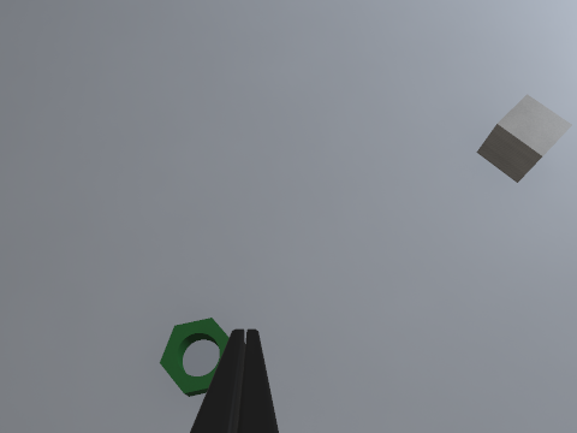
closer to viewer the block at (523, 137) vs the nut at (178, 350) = nut
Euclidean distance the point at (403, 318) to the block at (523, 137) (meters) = 0.12
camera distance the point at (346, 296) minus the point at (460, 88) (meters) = -0.06
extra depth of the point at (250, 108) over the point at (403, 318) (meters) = 0.05
